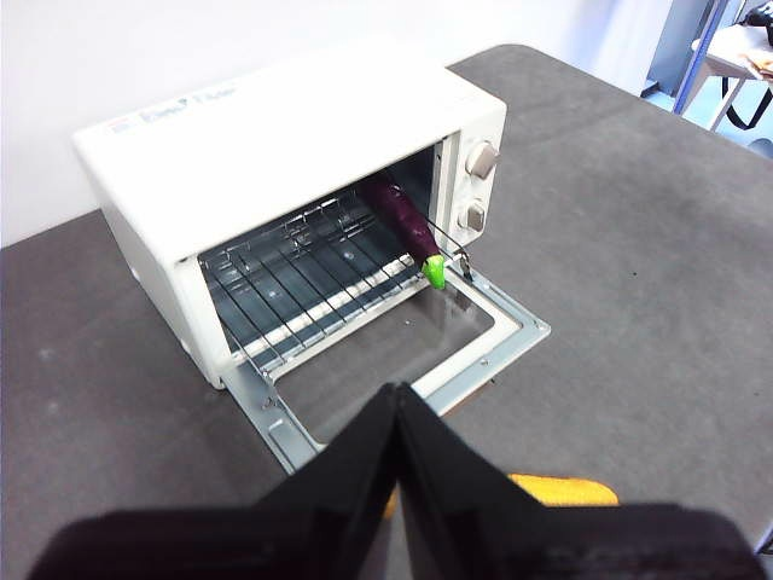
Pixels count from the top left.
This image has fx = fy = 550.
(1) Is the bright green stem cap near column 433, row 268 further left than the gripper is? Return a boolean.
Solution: false
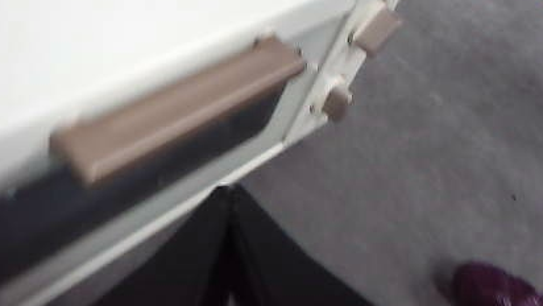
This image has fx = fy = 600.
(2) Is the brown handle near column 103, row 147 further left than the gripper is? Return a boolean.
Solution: true
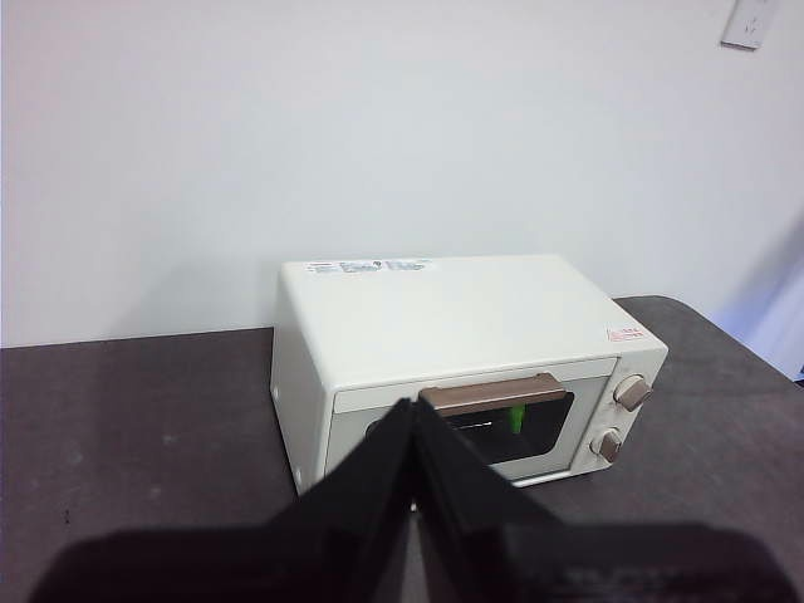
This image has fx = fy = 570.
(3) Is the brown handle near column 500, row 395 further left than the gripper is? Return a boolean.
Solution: false
